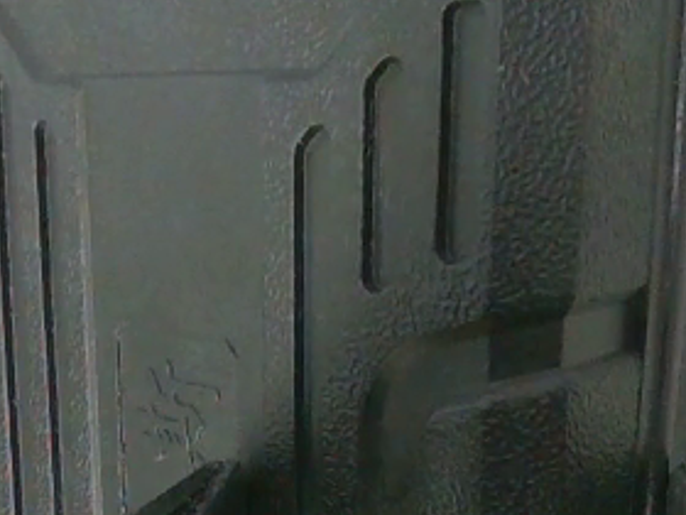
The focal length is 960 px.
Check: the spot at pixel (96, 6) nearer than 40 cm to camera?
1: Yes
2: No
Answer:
1
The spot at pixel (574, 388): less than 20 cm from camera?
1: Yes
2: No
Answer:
1
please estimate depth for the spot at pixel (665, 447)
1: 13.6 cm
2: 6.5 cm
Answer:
1
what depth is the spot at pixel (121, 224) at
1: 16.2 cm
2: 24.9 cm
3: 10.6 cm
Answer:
1
